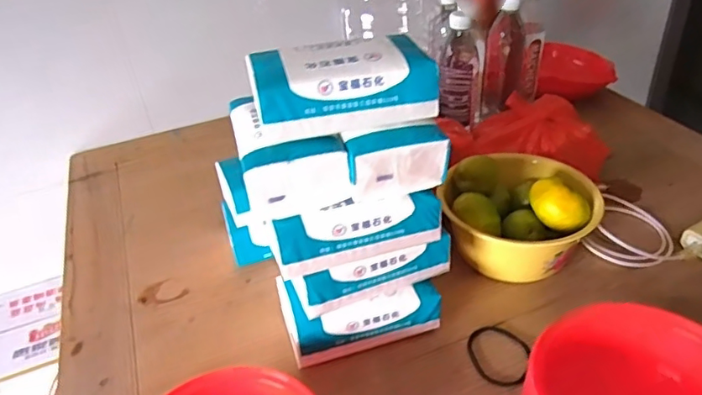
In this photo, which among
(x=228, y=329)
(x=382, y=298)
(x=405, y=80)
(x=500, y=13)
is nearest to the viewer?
(x=405, y=80)

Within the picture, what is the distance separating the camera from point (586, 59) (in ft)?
3.37

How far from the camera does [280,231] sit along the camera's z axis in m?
0.48

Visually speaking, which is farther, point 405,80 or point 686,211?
point 686,211

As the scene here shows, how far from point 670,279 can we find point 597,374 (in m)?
0.25

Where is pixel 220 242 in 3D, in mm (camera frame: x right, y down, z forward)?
(-177, 61, 734)

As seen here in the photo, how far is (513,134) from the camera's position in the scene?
765 mm

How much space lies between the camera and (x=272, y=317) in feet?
2.04

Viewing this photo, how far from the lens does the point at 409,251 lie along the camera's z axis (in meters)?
0.54

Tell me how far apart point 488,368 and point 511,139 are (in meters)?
0.35

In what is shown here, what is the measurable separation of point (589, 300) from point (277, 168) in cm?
40.8

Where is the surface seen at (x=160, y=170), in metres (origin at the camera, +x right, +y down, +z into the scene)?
(-0.320, -0.046, 0.910)

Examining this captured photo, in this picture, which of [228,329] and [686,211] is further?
[686,211]

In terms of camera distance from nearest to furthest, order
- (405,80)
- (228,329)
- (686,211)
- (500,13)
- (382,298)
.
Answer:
1. (405,80)
2. (382,298)
3. (228,329)
4. (686,211)
5. (500,13)

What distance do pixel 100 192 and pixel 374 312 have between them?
55.3 cm

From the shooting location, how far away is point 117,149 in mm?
989

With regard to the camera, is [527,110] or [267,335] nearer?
[267,335]

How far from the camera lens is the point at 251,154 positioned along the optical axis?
47.4 cm

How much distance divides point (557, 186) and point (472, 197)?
0.319 ft

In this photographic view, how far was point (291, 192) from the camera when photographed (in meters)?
0.48

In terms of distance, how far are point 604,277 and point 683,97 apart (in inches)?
62.11

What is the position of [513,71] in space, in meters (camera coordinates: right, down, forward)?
(0.265, -0.204, 0.880)

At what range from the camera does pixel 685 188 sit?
764 mm
